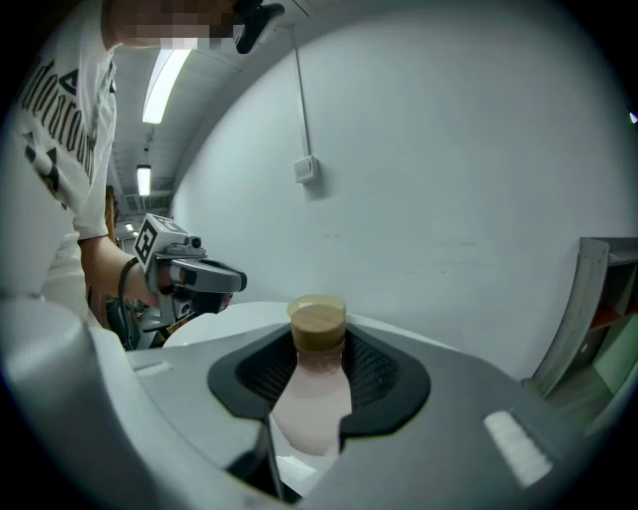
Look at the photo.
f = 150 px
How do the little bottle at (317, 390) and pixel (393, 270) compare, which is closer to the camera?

little bottle at (317, 390)

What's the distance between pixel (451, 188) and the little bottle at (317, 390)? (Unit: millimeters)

640

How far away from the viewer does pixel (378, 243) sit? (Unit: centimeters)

48.6

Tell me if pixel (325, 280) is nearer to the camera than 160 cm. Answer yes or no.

yes

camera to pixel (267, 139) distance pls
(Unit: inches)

25.6

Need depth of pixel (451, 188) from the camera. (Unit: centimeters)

33.8

